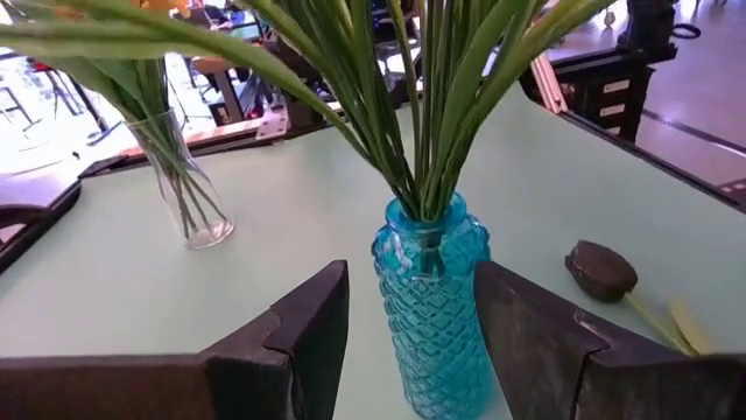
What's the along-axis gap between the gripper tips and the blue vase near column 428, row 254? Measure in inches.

1.1 in

